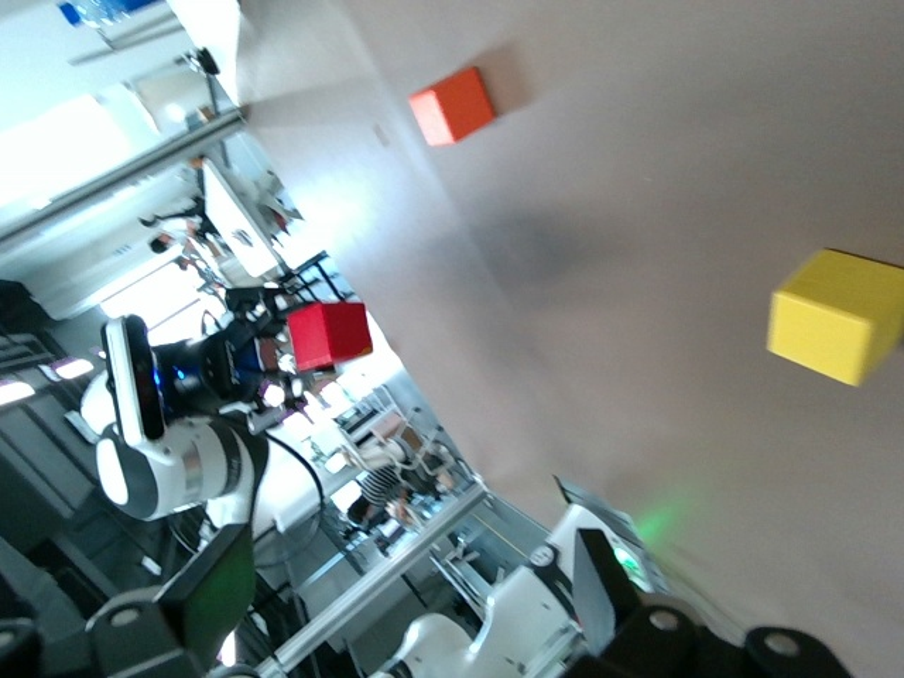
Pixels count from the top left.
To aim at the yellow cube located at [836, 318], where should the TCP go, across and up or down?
20.9 centimetres right / 5.8 centimetres up
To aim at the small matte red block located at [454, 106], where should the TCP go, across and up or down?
1.3 centimetres right / 22.4 centimetres up
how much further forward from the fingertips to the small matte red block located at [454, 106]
32.9 centimetres
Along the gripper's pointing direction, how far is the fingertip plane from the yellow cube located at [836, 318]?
12.2 centimetres
